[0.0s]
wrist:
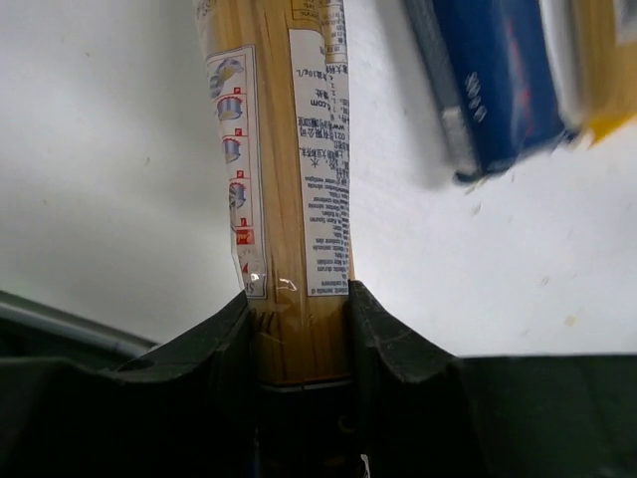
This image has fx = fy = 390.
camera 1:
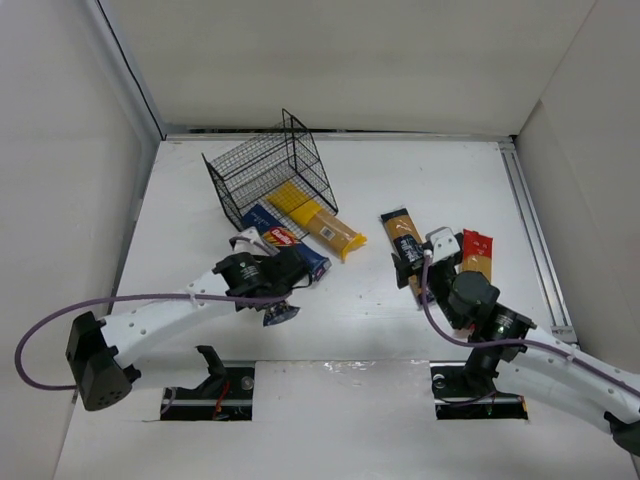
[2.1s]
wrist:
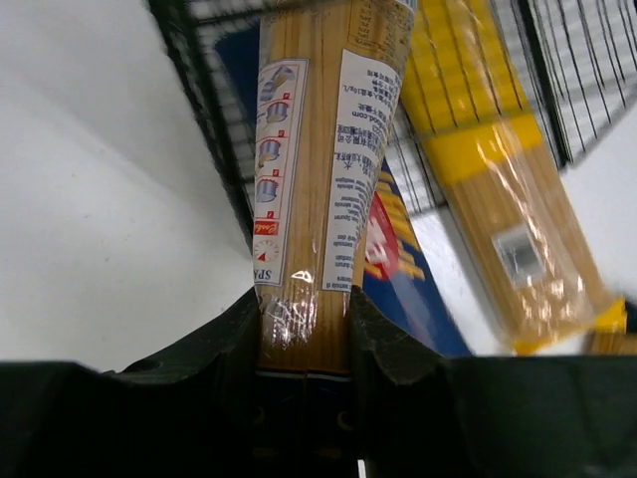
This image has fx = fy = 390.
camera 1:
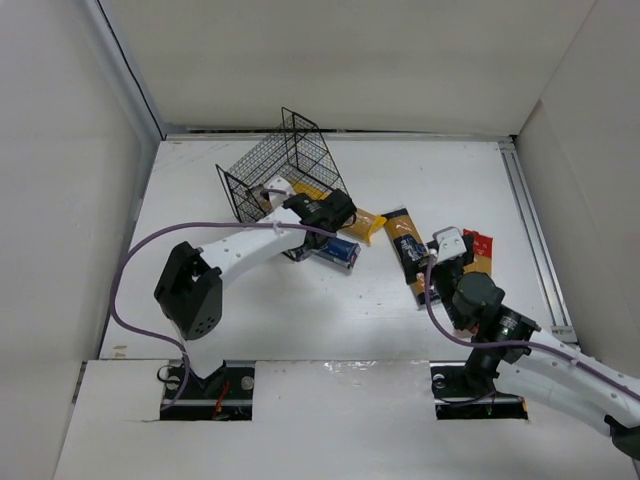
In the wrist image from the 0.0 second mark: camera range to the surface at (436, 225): 28 centimetres
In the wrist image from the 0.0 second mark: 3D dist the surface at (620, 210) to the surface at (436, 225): 15 centimetres
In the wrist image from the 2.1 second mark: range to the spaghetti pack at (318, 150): 13 centimetres
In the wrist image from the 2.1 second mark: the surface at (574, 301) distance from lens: 27 centimetres
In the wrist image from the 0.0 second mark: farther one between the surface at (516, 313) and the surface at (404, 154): The surface at (516, 313)
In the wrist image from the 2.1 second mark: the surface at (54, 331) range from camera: 26 centimetres
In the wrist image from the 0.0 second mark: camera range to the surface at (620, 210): 30 centimetres
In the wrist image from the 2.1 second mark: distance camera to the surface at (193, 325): 27 centimetres
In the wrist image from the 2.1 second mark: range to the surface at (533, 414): 3 centimetres
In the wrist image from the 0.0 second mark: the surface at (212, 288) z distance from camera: 26 centimetres
